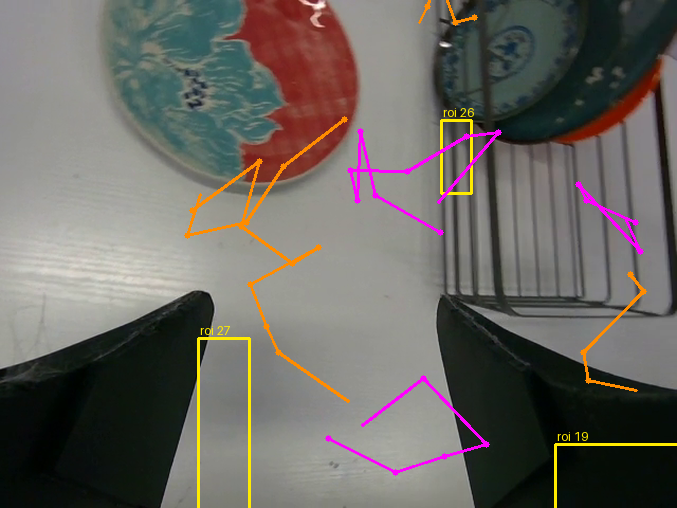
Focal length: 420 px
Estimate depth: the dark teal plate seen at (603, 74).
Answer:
34 cm
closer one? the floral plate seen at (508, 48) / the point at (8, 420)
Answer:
the point at (8, 420)
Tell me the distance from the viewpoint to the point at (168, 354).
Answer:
12 cm
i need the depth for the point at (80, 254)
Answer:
30 cm
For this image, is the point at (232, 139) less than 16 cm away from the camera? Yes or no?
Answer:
no
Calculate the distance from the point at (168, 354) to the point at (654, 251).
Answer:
71 cm
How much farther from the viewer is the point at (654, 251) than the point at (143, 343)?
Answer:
50 cm
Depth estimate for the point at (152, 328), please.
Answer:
11 cm
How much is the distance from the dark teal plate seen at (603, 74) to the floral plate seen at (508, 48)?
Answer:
9 cm
